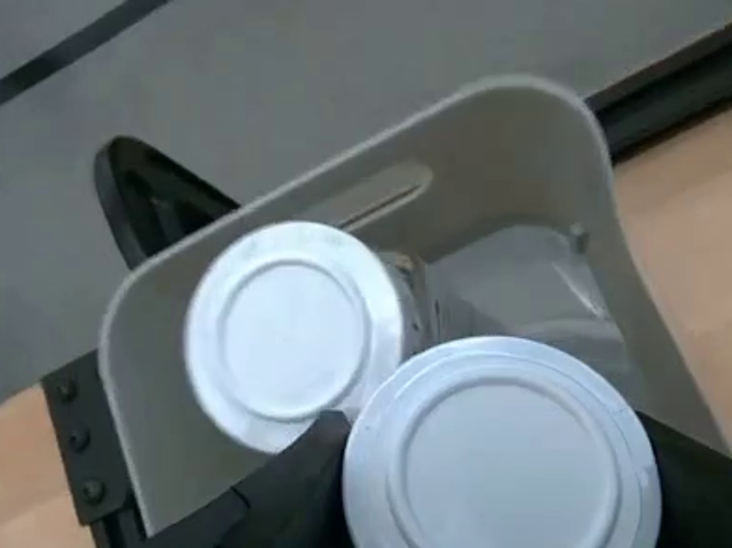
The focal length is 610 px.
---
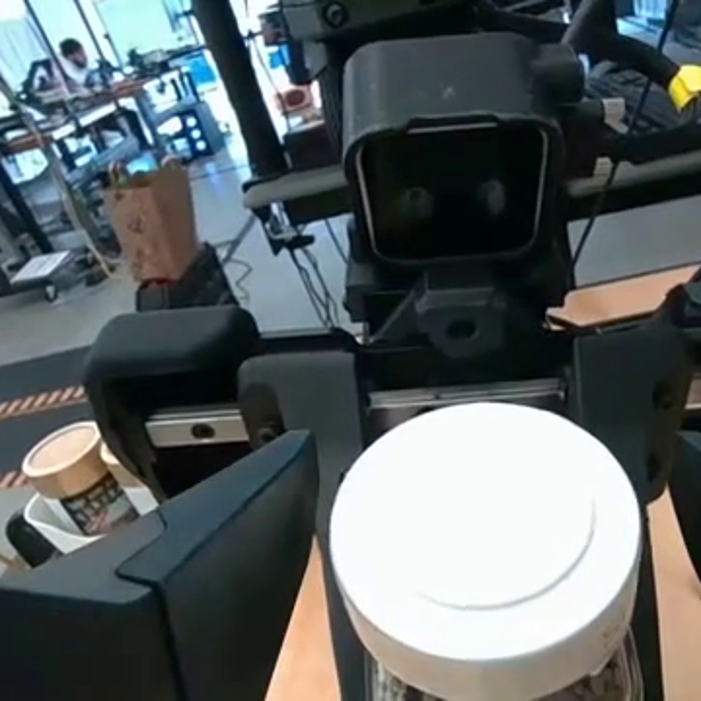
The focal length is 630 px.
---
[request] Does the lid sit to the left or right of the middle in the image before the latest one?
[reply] right
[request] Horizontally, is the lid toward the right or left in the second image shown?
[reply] right
